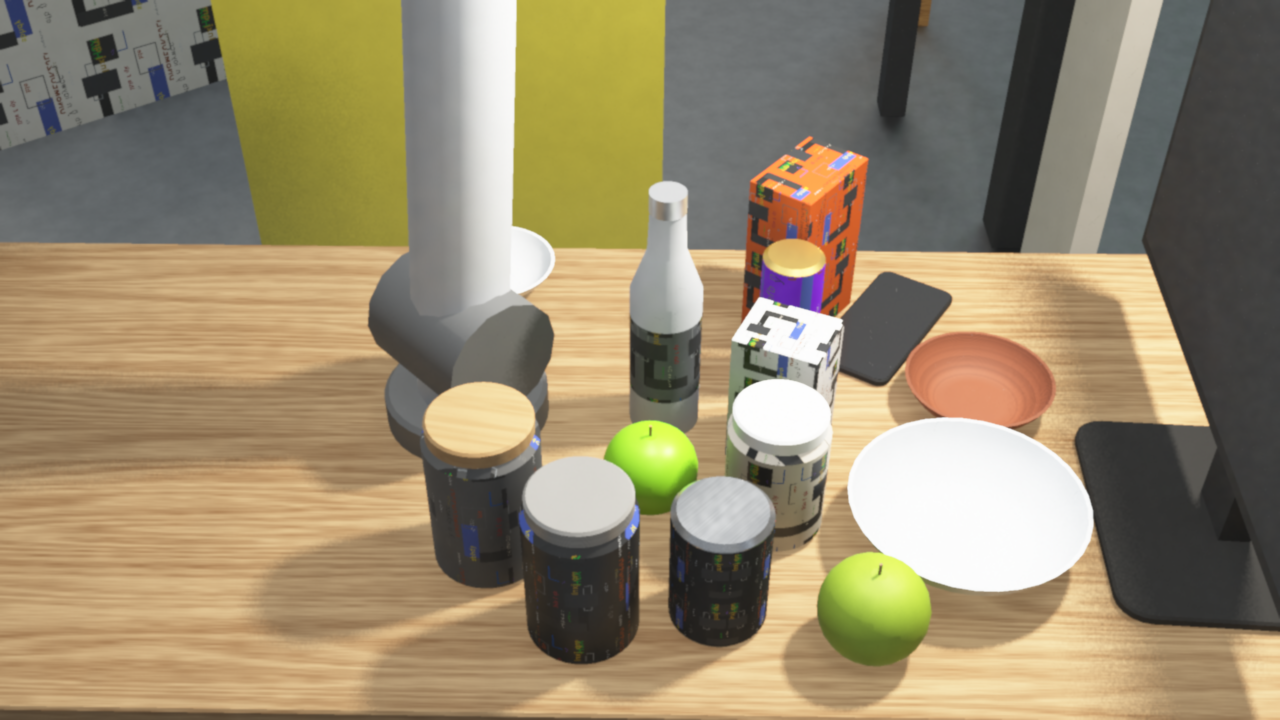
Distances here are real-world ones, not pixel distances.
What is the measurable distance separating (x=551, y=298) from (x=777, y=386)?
0.350 meters

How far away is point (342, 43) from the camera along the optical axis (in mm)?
2178

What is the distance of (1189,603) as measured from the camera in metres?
1.035

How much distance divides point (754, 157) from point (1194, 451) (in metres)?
2.137

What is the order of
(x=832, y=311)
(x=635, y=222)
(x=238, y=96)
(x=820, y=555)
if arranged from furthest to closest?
(x=635, y=222) > (x=238, y=96) > (x=832, y=311) > (x=820, y=555)

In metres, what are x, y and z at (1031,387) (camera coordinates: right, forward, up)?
(0.346, 1.218, -0.024)

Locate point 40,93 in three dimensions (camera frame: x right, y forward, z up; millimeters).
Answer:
(-1400, 3221, 622)

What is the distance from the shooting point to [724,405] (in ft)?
4.004

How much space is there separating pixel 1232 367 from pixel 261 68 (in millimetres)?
1640

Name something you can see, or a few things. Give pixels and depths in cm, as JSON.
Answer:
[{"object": "bowl", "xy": [980, 379], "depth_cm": 124.3}]

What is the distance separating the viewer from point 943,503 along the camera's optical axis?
112.3 cm

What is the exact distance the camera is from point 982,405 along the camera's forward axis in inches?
47.86

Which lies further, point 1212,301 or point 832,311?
point 832,311

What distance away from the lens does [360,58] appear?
2195 mm

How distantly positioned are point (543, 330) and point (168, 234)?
2.073 metres

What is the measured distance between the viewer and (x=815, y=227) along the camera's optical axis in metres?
1.198

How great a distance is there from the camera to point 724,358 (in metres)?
1.271

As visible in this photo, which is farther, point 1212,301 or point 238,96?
point 238,96
